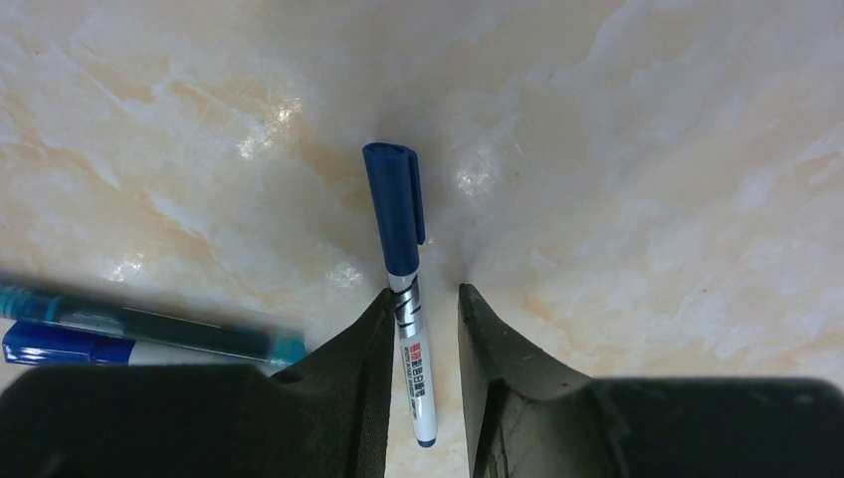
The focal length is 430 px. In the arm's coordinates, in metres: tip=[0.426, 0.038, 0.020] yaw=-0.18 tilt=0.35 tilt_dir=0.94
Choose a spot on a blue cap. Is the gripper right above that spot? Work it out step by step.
Blue cap: pixel (403, 259)
Going straight down, the gripper lands at: (427, 288)
Gap right in the image ≈ -0.009 m
Gap up in the image ≈ 0.019 m
Image right, in the arm's axes = (cos(yaw), sin(yaw)) = (cos(-0.18), sin(-0.18)) = (0.984, -0.179)
Image up, in the arm's axes = (-sin(yaw), cos(yaw)) = (0.179, 0.984)
Move = gap right × image right + gap up × image up = -0.009 × (0.984, -0.179) + 0.019 × (0.179, 0.984) = (-0.005, 0.020) m
Target = tip + move = (0.426, 0.038) + (-0.005, 0.020) = (0.421, 0.058) m
Length of the move = √((-0.005)² + 0.020²) = 0.021 m
Lined up (within 0.02 m)? 0.021 ≥ 0.02, so no
